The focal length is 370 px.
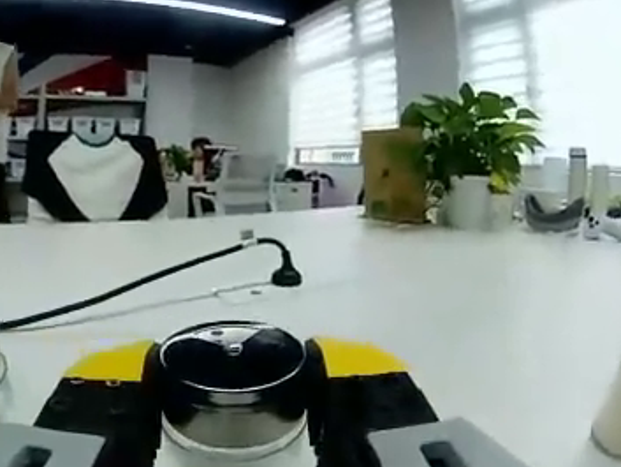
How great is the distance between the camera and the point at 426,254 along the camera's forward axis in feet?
2.027

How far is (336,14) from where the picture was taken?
3.359 metres

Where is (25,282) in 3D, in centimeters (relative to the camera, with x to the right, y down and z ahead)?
(-33.0, 7.2, 34.2)

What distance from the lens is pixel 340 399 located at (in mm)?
77

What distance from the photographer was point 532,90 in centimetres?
199.0

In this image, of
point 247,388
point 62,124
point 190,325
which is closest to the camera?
point 247,388

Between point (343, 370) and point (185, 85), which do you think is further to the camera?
point (185, 85)

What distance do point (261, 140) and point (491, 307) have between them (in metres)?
4.615

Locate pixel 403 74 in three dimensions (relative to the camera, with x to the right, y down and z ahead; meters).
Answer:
(0.814, -1.258, 2.794)

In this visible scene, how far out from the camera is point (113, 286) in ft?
1.263

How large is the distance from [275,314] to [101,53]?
16.411ft

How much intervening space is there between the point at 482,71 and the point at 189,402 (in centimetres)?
277.4

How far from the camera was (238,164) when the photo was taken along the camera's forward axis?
254.2 centimetres

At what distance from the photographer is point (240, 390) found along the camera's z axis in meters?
0.086

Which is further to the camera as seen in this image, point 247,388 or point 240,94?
point 240,94

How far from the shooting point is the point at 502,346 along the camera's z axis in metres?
0.279

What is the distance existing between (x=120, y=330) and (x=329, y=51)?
3815 mm

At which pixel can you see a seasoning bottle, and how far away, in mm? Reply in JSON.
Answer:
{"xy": [231, 439], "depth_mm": 95}
